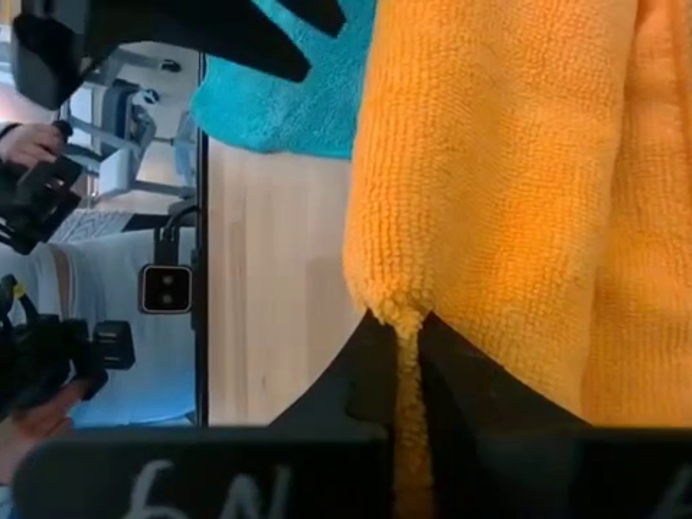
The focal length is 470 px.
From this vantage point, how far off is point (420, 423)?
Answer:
3.4 inches
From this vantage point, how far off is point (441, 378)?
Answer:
3.0 inches
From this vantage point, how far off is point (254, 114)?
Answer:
14.2 inches
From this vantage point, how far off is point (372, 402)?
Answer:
2.6 inches
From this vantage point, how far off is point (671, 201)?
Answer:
4.8 inches
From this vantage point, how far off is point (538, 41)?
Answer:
4.8 inches
